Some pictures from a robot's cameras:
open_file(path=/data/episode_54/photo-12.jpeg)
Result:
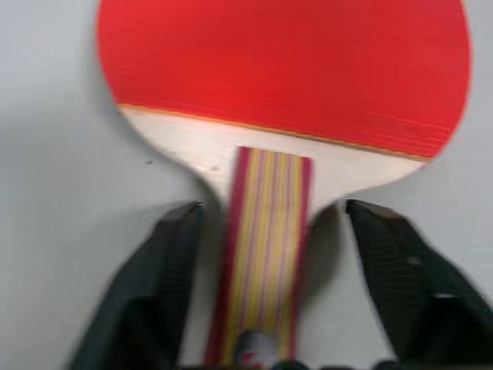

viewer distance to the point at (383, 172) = 10.6 cm
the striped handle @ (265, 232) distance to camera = 9.1 cm
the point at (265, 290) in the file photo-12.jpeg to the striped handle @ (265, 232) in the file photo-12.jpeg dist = 1.7 cm
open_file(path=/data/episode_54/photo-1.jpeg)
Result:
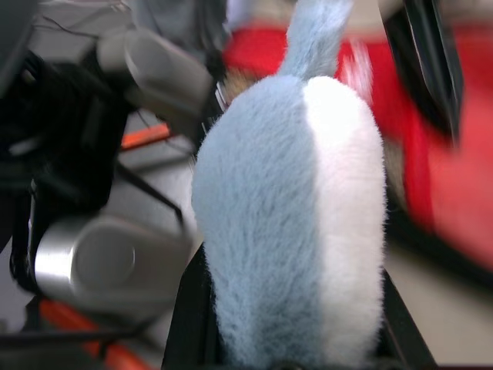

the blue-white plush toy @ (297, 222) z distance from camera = 5.5 cm
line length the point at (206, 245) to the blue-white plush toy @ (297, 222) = 1.9 cm
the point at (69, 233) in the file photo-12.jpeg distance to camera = 10.3 cm
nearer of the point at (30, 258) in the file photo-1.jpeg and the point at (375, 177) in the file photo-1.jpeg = the point at (375, 177) in the file photo-1.jpeg
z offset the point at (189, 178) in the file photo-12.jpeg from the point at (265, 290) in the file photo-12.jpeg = 3.2 cm
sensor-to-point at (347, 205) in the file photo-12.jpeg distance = 10.2 cm
